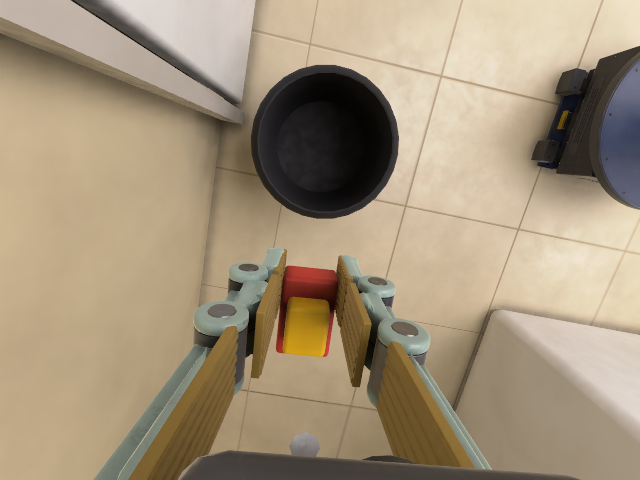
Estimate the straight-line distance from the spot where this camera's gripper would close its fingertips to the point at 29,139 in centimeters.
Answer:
39.2

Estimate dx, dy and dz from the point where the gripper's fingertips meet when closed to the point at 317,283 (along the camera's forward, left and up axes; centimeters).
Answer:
(0.2, -0.4, 0.2)

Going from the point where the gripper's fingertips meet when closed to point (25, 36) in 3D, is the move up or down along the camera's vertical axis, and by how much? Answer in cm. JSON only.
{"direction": "up", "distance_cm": 21.8}

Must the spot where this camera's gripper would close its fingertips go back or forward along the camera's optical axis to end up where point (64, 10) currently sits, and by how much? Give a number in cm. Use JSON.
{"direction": "forward", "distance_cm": 9.2}

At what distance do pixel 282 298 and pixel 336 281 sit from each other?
0.118 ft

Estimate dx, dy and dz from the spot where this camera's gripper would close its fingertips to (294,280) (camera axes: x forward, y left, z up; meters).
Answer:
(0.001, 0.010, 0.004)

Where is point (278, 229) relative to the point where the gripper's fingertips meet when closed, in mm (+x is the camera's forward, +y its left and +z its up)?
(1007, 148, 69)

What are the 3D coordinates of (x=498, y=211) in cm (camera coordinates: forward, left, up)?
(122.0, -67.0, 10.7)

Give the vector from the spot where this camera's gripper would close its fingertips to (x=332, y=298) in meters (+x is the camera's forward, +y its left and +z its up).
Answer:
(0.005, -0.014, -0.008)

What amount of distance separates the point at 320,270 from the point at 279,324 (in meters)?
0.04

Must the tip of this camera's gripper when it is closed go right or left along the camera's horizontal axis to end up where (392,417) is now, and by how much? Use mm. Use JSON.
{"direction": "right", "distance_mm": 32}

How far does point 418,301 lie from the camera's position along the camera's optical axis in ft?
4.28

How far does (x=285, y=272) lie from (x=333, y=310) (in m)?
0.04

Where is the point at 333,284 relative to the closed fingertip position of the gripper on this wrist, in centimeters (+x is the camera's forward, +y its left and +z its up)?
(0.3, -1.5, 0.2)

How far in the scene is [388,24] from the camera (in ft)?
3.44

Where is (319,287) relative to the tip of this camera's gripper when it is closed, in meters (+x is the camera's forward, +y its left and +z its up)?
(0.003, -0.006, 0.000)

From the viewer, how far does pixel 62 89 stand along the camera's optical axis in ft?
1.32

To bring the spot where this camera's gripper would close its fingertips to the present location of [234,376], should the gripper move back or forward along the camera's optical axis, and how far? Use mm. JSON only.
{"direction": "back", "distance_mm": 75}

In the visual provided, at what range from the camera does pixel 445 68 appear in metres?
1.09

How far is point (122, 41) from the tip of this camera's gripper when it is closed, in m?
0.40
